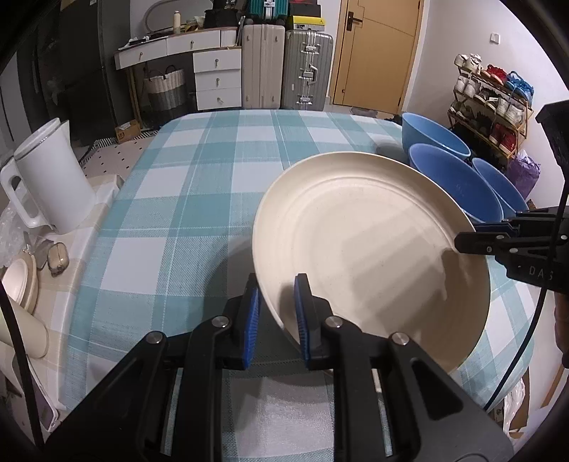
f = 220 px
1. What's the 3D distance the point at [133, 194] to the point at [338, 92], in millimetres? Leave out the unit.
2684
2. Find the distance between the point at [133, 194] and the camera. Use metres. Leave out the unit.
0.324
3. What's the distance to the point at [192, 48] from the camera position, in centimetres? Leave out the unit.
125.3
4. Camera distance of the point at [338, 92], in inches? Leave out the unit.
89.4
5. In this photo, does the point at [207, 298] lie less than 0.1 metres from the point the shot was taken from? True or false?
false
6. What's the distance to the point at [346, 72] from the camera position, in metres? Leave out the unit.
2.062
